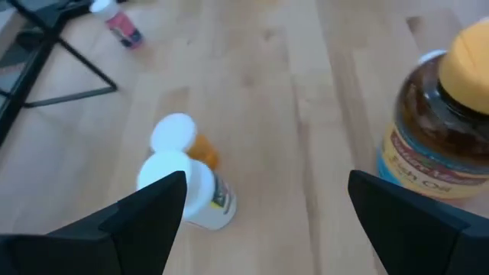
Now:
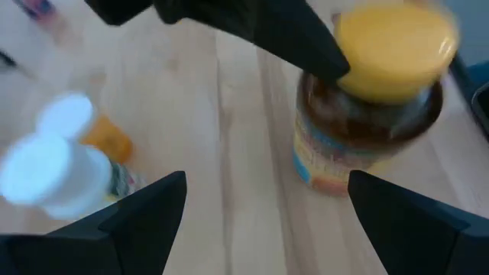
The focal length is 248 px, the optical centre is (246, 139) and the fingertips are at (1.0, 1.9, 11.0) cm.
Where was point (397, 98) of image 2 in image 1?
out of view
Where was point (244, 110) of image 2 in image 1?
[322, 124]
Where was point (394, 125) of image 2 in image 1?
out of view
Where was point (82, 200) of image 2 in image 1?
[194, 207]
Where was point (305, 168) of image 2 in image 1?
[397, 180]
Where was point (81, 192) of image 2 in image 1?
[194, 200]
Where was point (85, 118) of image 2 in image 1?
[190, 134]
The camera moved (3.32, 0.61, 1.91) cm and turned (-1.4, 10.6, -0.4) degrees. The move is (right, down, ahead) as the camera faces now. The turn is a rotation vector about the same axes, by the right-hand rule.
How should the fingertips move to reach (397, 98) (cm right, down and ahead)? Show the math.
Match in image 1: out of view, so can't triangulate
Depth: about 10.6 cm
Right of the camera = (x - centre x) * depth / focal length = (397 - 246) * 10.6 / 248 = 6.5 cm
Down from the camera = (y - centre y) * depth / focal length = (98 - 139) * 10.6 / 248 = -1.8 cm
From the fingertips = (right, down, depth) - fingertips = (6.5, -1.8, 10.6) - (1.0, 1.9, 11.0) = (5.5, -3.7, -0.4) cm
If I closed now, would that point be between the fingertips? no
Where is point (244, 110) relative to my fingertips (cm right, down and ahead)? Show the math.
Match in image 1: (322, 124)
Lens distortion: small
Without the rotation = (322, 124) rotated by (1.4, -10.6, 0.4) degrees = (274, 119)
Disparity in x = 274 - 244 = 30 px
Pixels from centre = 274 - 246 = 28 px
Depth = (focal length * move right - pixels from centre * move ahead) / disparity = (248 * 3.32 - 28 * 1.91) / 30 = (823.36 - 53.48) / 30 = 769.88 / 30 = 25.7 cm
Right of the camera = (x - centre x) * depth / focal length = (244 - 246) * 25.7 / 248 = -0.2 cm
Down from the camera = (y - centre y) * depth / focal length = (110 - 139) * 25.7 / 248 = -3.0 cm
From the fingertips = (right, down, depth) - fingertips = (-0.2, -3.0, 25.7) - (1.0, 1.9, 11.0) = (-1.2, -4.9, 14.7) cm
If I closed now, would that point be between the fingertips? no
